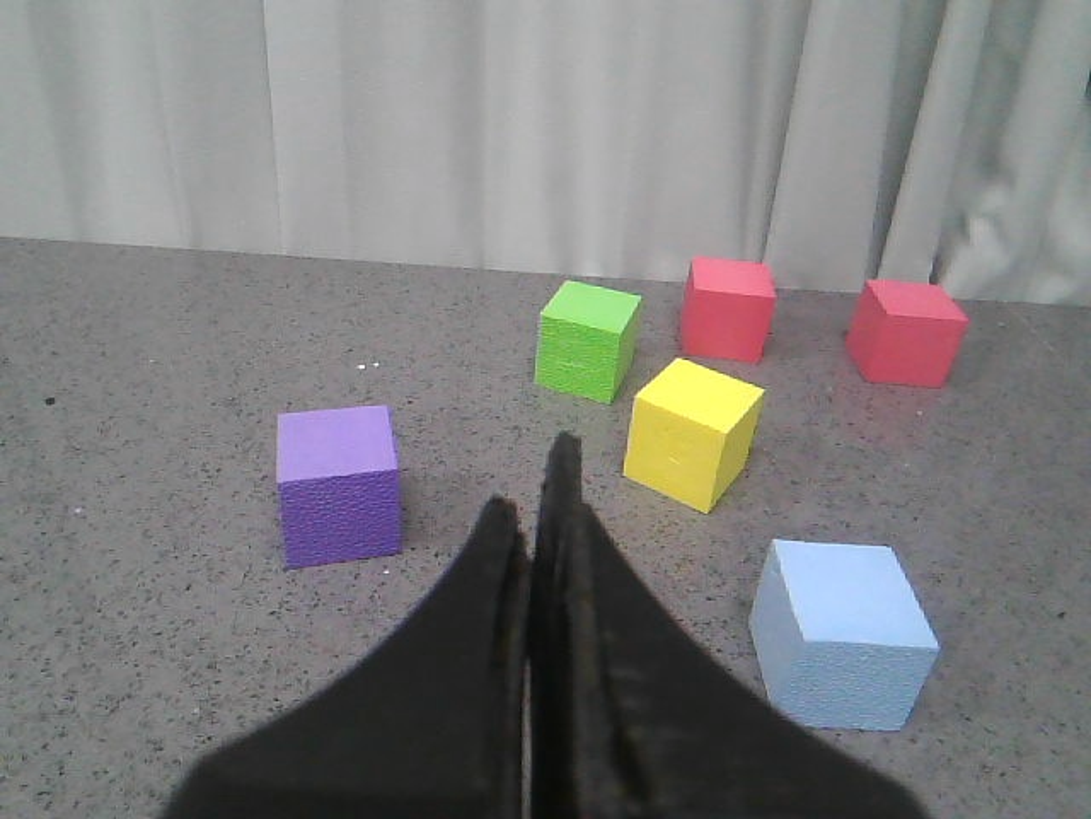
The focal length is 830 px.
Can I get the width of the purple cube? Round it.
2 inches
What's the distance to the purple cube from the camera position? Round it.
17 inches
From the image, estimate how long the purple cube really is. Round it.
3 inches
